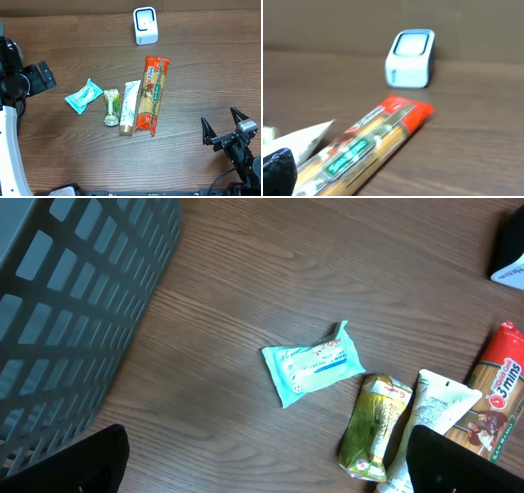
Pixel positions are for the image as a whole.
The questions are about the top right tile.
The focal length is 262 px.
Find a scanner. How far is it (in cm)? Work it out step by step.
Location: (409, 58)
Opposite edges: (387, 55), (430, 60)
Size in the image = √((430 - 387)² + (60 - 55)²) = 43 px
Real size ≈ 9.6 cm
Depth = focal length · real size / size in the image = 262 · 9.6 / 43 = 58.5 cm
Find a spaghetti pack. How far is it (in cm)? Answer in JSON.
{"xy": [366, 145], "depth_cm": 34.6}
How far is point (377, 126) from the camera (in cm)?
37.8
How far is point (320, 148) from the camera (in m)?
0.406
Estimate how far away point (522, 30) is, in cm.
58.2
